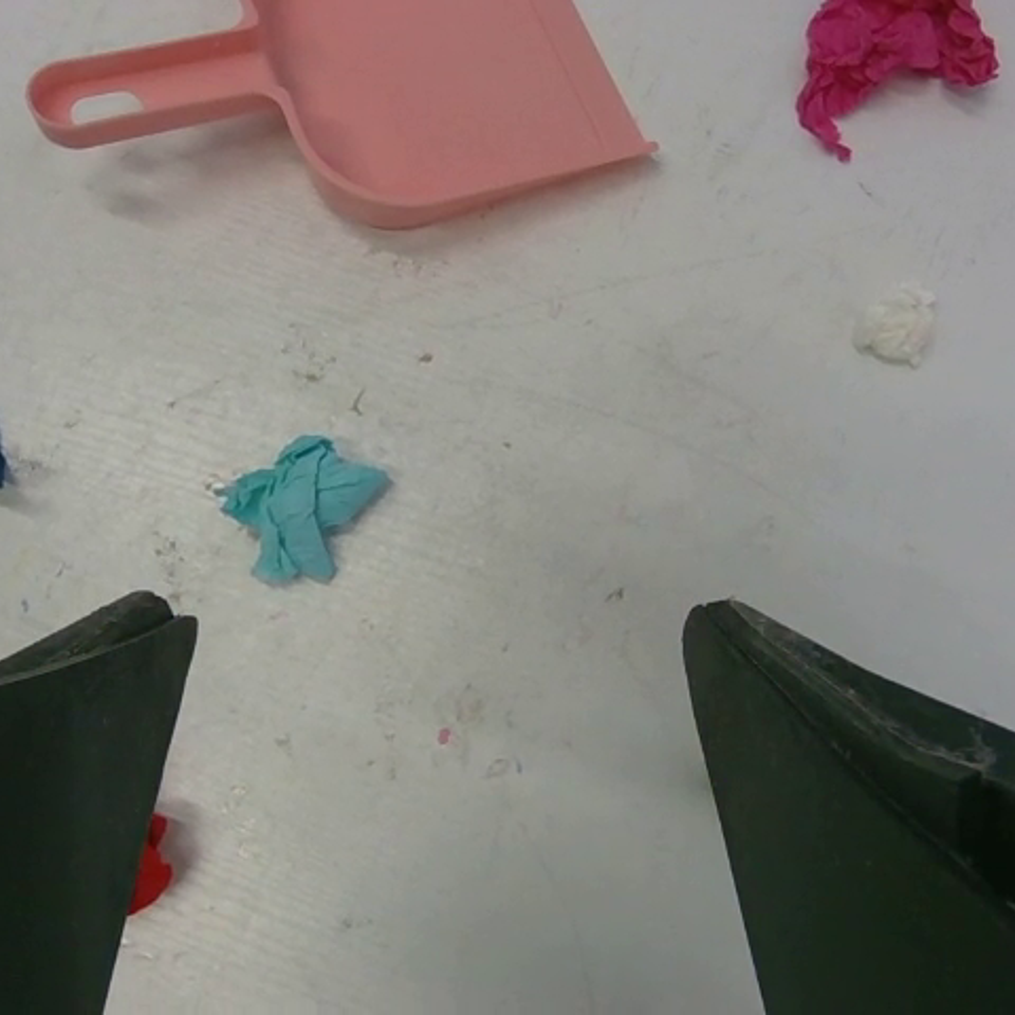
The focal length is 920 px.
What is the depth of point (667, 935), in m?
0.293
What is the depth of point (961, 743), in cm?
8.4
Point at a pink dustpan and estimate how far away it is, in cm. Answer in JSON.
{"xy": [447, 100], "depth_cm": 34.7}
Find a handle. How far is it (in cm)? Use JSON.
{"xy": [197, 79], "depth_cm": 31.7}
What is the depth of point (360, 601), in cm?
31.2
